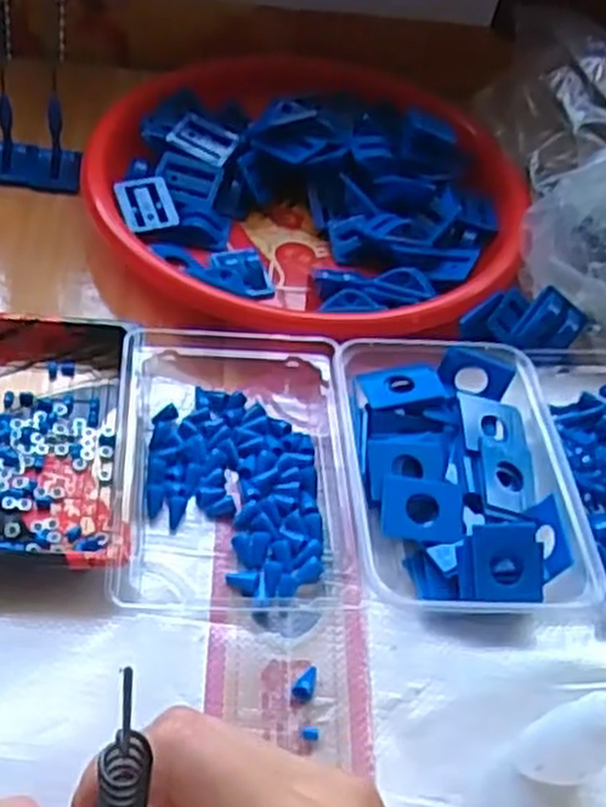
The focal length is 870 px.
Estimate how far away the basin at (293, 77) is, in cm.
60.4
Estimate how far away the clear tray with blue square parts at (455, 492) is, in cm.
45.6
